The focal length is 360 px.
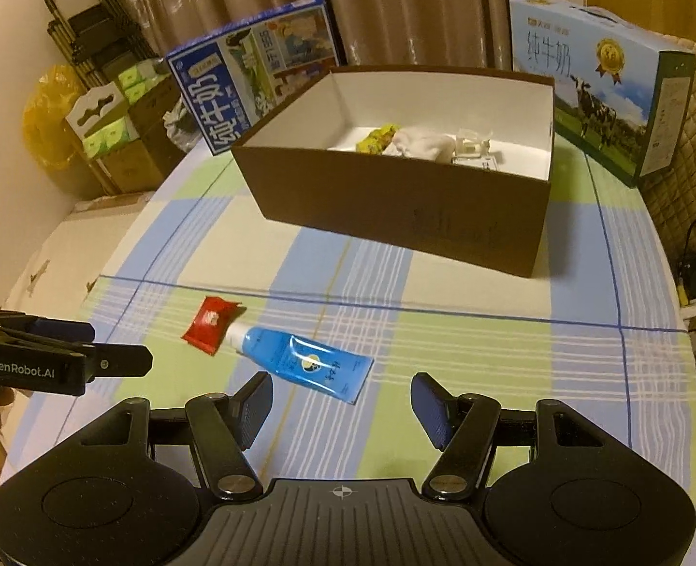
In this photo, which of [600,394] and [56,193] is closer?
[600,394]

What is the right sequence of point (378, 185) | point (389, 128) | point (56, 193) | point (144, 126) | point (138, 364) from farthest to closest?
point (56, 193)
point (144, 126)
point (389, 128)
point (378, 185)
point (138, 364)

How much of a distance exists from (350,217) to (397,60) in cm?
129.3

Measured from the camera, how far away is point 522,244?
30.1cm

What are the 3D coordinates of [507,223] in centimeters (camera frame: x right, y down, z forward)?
(13.9, -5.2, 29.3)

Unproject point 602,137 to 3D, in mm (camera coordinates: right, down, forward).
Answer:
(352, -204, 380)

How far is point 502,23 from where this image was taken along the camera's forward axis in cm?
97.4

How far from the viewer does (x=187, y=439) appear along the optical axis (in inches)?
3.24

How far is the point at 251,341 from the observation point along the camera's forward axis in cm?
33.2

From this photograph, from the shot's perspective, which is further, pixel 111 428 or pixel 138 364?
pixel 138 364

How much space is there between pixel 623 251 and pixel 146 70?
1672mm

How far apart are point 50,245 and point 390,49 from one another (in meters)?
1.754

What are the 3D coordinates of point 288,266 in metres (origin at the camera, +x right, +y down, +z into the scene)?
(-0.068, -0.019, 0.413)

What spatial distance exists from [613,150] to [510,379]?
0.357 meters

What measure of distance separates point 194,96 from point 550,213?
58.6 centimetres

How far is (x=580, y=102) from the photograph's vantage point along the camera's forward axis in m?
0.386

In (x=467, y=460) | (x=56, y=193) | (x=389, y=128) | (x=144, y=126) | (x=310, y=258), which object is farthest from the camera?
(x=56, y=193)

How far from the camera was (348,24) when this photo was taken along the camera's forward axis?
1.214 meters

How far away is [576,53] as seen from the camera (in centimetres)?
34.0

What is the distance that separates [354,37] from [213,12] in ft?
2.286

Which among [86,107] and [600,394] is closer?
[600,394]

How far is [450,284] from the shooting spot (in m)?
0.350

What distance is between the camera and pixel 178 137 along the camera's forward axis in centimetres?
112.1
